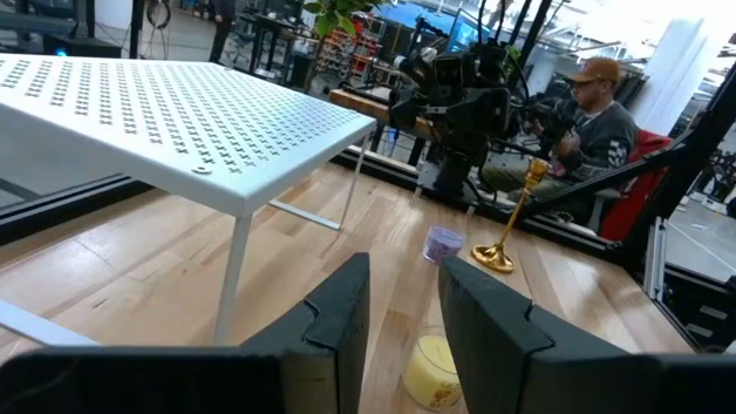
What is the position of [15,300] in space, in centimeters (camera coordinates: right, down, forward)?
(-26.7, 7.1, 28.7)

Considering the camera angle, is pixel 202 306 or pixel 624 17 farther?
pixel 624 17

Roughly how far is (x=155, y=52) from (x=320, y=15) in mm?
3755

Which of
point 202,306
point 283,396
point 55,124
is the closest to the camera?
point 283,396

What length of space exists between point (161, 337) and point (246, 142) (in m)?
0.167

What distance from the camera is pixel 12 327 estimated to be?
0.267 m

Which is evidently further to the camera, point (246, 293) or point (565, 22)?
point (565, 22)

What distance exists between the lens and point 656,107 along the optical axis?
12.311 feet

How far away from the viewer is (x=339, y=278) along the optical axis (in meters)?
0.089

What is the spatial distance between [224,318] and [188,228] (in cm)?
25.6

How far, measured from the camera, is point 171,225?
433mm

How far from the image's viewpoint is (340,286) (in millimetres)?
84

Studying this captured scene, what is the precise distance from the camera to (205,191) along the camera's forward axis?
0.625 feet

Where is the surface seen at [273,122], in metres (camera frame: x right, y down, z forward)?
(-0.084, -0.075, 0.340)

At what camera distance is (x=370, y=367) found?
1.058 ft

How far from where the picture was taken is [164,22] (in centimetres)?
366.2

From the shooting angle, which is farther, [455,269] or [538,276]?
[538,276]

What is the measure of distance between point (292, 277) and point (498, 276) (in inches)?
12.96

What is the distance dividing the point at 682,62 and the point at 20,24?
18.515ft

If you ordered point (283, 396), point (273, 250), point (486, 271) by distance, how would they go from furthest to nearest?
point (486, 271), point (273, 250), point (283, 396)

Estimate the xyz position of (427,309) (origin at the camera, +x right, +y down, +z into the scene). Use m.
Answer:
(0.066, 0.114, 0.421)

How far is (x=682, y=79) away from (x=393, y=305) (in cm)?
457.0

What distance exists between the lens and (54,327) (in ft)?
0.900
